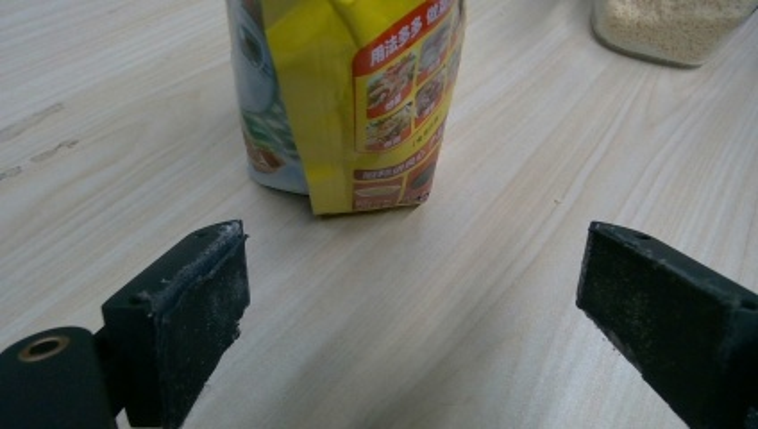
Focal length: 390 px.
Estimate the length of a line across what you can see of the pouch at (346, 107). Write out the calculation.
Physical span ≈ 6.2 cm
Edges: (240, 107), (447, 107)
Apparent span = 447 − 240 = 207 px
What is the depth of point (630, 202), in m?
0.17
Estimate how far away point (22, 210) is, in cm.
15.2
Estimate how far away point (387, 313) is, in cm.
13.9
